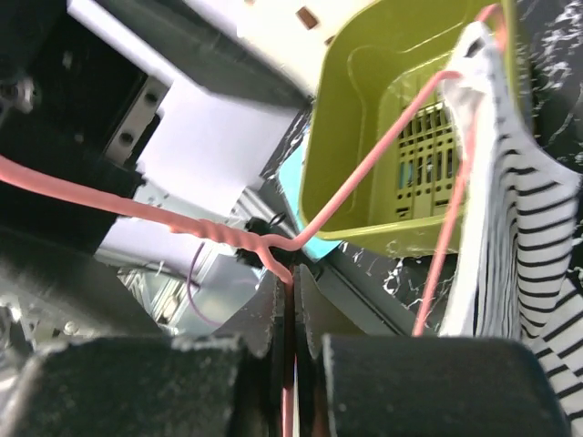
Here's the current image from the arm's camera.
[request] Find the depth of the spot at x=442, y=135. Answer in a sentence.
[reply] Looking through the camera, the spot at x=442, y=135 is about 54.8 centimeters away.
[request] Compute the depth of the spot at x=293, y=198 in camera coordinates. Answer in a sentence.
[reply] Relative to the camera, the spot at x=293, y=198 sits at a depth of 79.7 centimeters.
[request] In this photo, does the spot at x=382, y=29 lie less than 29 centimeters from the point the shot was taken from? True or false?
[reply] False.
